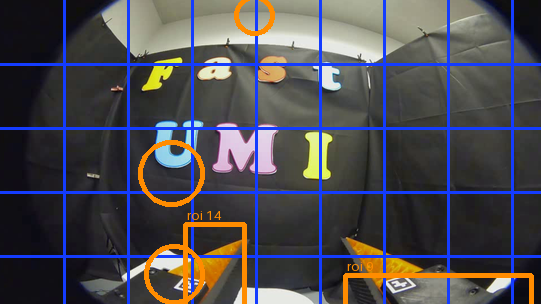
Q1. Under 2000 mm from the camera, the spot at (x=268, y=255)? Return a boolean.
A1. True

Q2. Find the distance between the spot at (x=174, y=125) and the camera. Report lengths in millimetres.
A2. 1017 mm

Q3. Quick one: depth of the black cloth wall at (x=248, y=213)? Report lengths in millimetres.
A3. 946 mm

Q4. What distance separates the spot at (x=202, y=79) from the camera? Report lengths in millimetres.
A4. 1111 mm

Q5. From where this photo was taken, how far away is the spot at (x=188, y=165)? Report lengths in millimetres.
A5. 975 mm

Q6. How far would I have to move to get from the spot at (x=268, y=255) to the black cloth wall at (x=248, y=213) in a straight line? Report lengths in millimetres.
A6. 310 mm

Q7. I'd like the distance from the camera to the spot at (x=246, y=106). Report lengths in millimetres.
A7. 1079 mm

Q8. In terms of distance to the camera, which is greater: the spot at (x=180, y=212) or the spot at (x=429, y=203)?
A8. The spot at (x=180, y=212)

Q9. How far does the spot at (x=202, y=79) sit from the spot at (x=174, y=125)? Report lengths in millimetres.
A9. 398 mm

